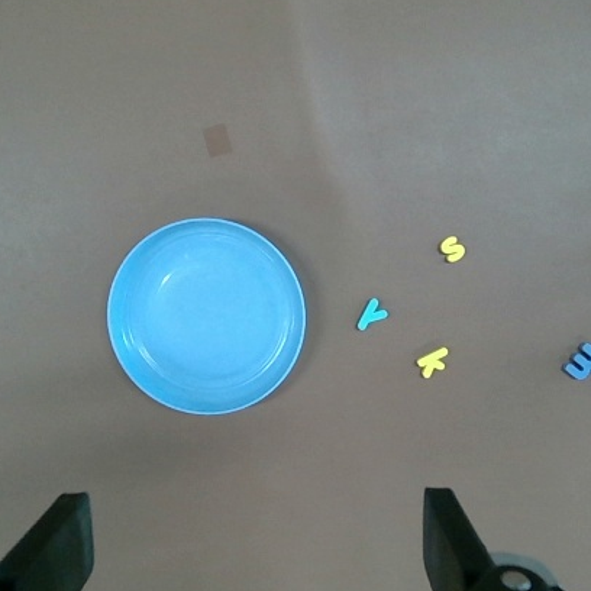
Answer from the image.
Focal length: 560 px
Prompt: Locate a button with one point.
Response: I can't find the button in this picture.

